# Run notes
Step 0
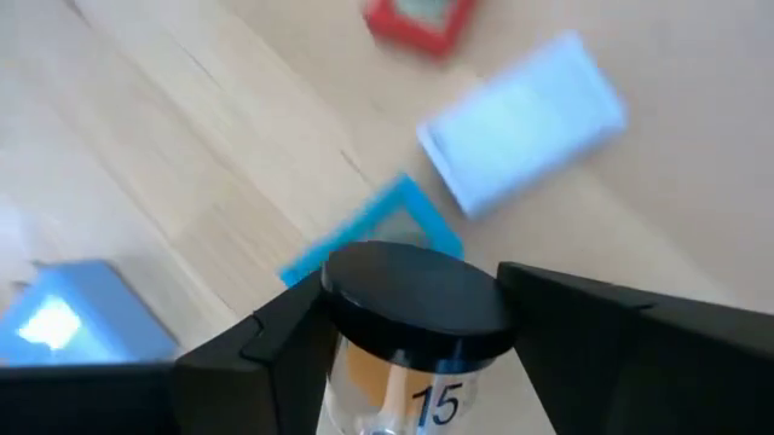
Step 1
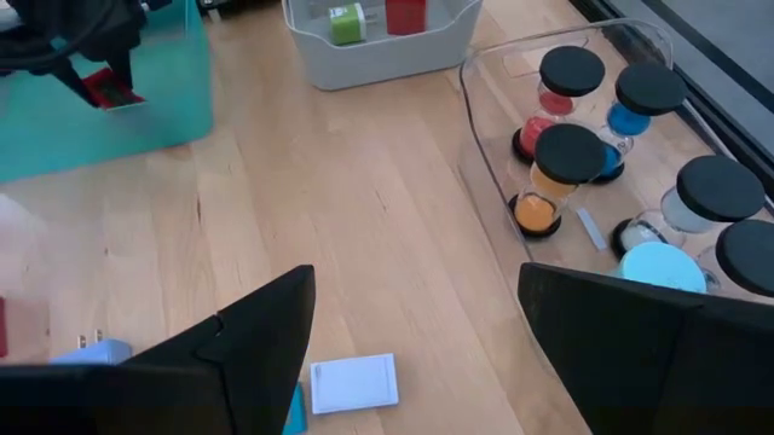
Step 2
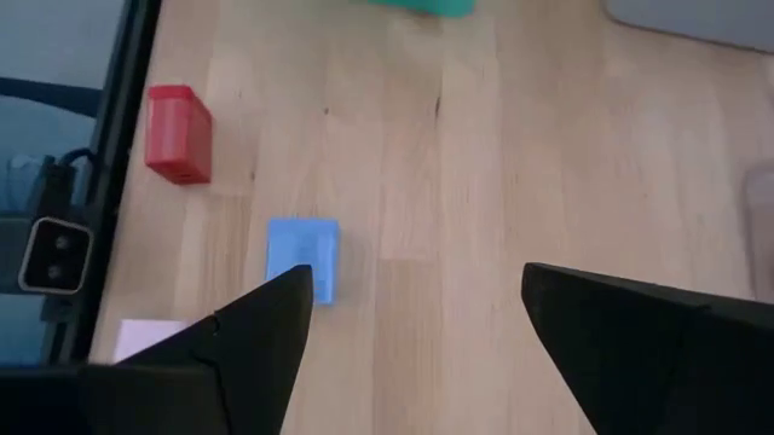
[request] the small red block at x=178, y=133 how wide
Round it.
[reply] approx. 5 centimetres
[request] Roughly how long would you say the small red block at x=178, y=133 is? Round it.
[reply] approx. 7 centimetres
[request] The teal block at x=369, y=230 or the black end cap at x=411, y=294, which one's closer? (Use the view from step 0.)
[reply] the black end cap
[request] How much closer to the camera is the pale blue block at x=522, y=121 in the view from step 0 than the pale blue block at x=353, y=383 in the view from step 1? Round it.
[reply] 15 centimetres
